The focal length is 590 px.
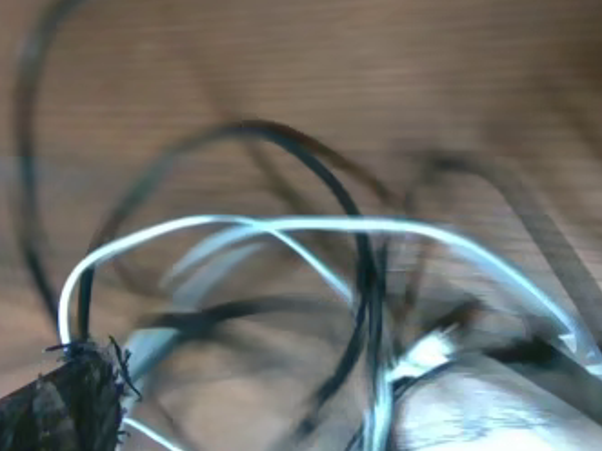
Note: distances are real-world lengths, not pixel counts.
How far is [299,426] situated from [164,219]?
0.10m

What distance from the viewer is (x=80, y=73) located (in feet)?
0.94

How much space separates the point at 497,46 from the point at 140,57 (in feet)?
0.52

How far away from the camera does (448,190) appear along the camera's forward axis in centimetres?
20.2

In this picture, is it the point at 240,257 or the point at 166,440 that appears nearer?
the point at 240,257

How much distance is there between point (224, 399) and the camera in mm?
252

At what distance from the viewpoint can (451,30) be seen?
0.654 ft

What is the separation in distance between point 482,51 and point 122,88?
161mm

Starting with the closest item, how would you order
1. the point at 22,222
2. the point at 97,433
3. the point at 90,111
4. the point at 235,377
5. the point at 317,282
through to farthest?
the point at 97,433, the point at 317,282, the point at 235,377, the point at 90,111, the point at 22,222

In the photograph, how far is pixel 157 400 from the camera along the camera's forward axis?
0.885ft

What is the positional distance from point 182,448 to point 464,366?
12.9cm

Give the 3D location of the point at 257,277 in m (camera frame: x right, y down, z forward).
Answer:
(-0.016, 0.020, 0.243)

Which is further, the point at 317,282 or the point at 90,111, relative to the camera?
the point at 90,111

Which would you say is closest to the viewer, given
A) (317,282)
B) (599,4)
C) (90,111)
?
(599,4)

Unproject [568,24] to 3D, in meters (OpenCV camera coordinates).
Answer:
(0.088, -0.066, 0.180)

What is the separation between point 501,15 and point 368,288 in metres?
0.11

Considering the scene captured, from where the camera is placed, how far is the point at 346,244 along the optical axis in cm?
22.3

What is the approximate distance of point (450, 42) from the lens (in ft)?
0.66

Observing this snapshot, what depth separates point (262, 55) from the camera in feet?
0.78

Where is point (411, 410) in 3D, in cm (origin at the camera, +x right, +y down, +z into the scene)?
(4.0, 6.6, 21.2)

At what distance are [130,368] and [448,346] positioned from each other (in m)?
0.14

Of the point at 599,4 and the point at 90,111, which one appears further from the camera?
the point at 90,111

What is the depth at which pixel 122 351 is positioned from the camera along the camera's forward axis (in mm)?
279
